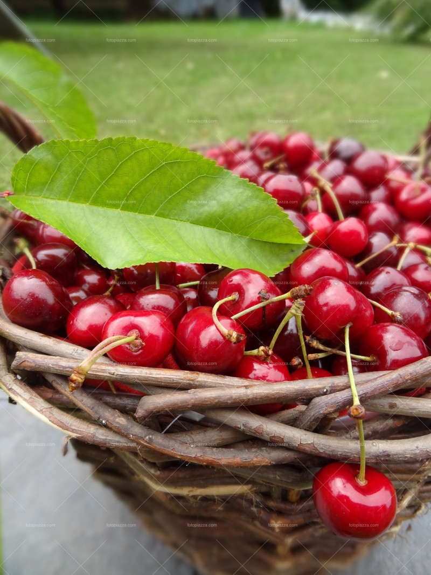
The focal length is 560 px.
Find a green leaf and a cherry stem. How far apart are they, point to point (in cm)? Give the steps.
Green leaf: at (152, 204), depth ≈ 18.9 cm
Cherry stem: at (358, 404), depth ≈ 14.4 cm
Gap across the image ≈ 8.2 cm
Depth gap = 18.9 − 14.4 = 4.5 cm
Total distance = √(gap across the image² + depth gap²) = √(8.2² + 4.5²) = 9.4 cm
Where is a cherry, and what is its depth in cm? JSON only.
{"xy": [354, 500], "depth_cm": 15.6}
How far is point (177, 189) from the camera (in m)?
0.19
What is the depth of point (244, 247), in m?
0.19
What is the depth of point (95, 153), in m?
0.19
